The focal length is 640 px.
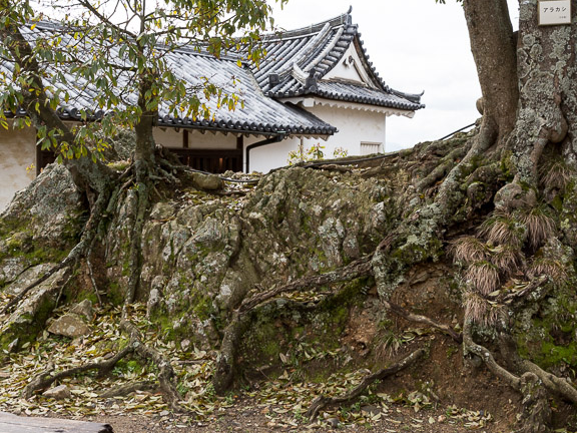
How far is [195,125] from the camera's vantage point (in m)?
13.0

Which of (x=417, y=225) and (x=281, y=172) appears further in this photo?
(x=281, y=172)

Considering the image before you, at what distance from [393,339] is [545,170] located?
2.19 meters

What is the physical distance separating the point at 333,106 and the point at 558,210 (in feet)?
42.8

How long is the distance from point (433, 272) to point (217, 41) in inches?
128

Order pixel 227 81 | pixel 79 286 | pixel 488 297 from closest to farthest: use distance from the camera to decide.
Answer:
1. pixel 488 297
2. pixel 79 286
3. pixel 227 81

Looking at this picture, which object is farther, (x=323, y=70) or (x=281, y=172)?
(x=323, y=70)

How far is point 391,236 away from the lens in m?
6.26

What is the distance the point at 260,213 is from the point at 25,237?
3.43 metres

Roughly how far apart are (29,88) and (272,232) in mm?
3097

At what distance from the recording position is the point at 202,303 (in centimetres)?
703

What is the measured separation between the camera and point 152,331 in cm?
712

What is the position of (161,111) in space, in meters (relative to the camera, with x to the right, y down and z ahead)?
(-2.51, -2.09, 12.84)

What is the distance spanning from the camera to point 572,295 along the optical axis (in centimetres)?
543

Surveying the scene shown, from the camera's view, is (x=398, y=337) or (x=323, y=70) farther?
(x=323, y=70)

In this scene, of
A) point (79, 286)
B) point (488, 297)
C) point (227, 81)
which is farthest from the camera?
point (227, 81)

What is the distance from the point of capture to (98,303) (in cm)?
792

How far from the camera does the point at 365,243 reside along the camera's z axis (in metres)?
6.65

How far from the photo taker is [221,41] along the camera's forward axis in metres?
6.81

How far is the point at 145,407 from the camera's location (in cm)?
598

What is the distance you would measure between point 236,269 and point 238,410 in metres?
1.78

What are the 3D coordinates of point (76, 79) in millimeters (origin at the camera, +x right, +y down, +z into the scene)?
(-2159, -1406, 6641)

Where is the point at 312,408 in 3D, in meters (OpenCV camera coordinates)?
(0.21, 1.63, 5.51)
